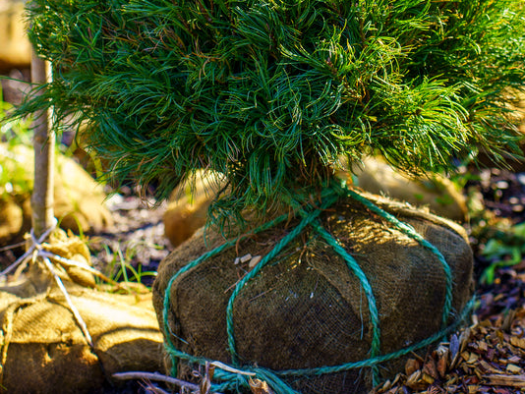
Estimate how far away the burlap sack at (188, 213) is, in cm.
274.4
